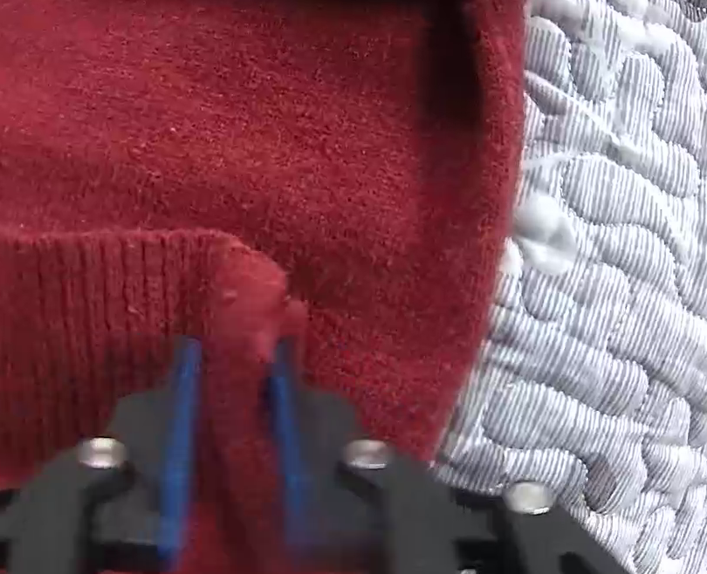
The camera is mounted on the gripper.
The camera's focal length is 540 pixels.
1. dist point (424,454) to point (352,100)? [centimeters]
9.5cm.
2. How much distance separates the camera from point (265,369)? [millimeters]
116mm.
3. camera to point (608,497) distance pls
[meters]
0.144m.
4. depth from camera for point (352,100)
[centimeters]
13.9cm.
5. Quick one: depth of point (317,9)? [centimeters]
13.7cm.
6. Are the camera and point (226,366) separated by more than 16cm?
No.
